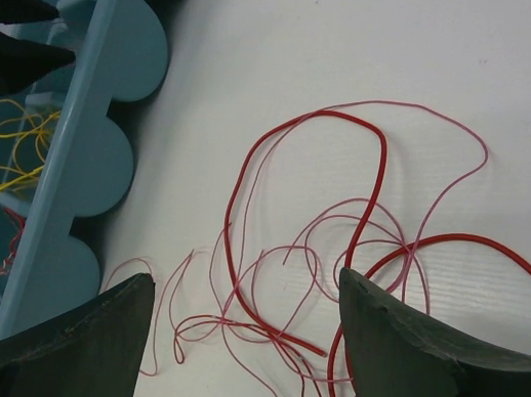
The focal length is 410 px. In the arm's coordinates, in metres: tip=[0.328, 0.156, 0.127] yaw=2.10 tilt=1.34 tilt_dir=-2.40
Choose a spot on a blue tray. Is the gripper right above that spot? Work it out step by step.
Blue tray: pixel (108, 25)
Where the gripper would land: (373, 314)
Offset right in the picture ≈ -0.161 m
Offset up in the picture ≈ 0.250 m
Picture right, in the arm's axes = (cos(yaw), sin(yaw)) = (cos(2.10), sin(2.10)) = (-0.505, 0.863)
Picture up, in the arm's axes = (-sin(yaw), cos(yaw)) = (-0.863, -0.505)
Move = offset right * picture right + offset up * picture up = -0.161 * (-0.505, 0.863) + 0.250 * (-0.863, -0.505) = (-0.134, -0.265) m
Target = tip + move = (0.328, 0.156) + (-0.134, -0.265) = (0.194, -0.109) m
Distance to move = sqrt((-0.134)^2 + (-0.265)^2) = 0.297 m
Lined up (within 0.02 m)? 0.297 >= 0.02, so no
